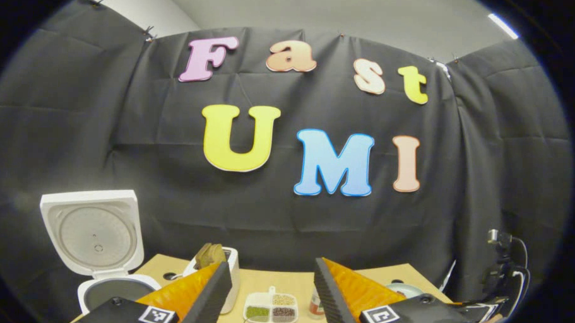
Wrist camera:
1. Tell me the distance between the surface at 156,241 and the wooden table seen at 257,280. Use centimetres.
62.5 centimetres or so.
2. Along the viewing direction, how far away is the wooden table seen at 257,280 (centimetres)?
The depth is 68.0 centimetres.
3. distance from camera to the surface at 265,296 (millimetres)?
The surface at 265,296 sits about 564 millimetres away.
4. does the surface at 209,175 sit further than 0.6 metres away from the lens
Yes
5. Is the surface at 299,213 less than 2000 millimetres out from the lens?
Yes
